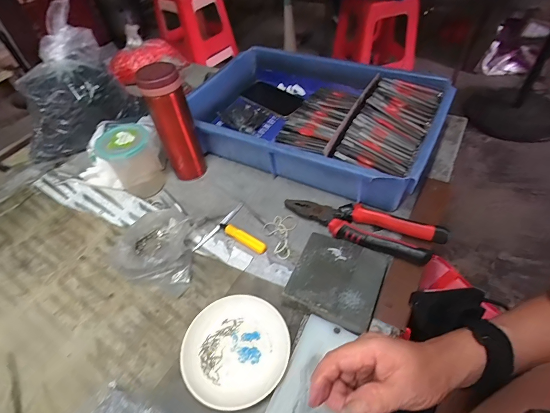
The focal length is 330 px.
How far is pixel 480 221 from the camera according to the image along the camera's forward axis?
122.3 cm

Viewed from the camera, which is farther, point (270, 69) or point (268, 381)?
point (270, 69)

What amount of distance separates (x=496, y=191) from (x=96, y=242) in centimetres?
141.0

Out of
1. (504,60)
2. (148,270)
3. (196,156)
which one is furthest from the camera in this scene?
(504,60)

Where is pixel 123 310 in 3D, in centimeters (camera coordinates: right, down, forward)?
(-19.8, 13.5, 43.2)

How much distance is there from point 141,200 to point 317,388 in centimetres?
41.8

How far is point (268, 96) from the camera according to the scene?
763mm

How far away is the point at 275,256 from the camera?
18.27 inches

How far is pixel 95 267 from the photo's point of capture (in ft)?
1.581

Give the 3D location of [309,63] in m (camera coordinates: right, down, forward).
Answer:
(0.073, -0.302, 0.701)

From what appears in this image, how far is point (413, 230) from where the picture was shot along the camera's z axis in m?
0.449

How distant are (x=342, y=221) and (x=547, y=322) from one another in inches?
9.52

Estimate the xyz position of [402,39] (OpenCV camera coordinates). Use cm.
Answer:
(81.0, -106.1, 210.9)

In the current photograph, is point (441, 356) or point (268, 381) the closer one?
point (441, 356)

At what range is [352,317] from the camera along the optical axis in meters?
0.370

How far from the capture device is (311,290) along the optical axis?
394 mm

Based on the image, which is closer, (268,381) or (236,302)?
(268,381)

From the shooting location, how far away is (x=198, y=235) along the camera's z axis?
501 millimetres

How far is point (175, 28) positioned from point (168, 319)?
7.052 feet

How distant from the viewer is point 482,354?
0.282 metres

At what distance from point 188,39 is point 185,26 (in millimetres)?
72

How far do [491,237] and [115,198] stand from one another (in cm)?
122.6

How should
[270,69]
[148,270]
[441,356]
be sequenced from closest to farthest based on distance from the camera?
1. [441,356]
2. [148,270]
3. [270,69]
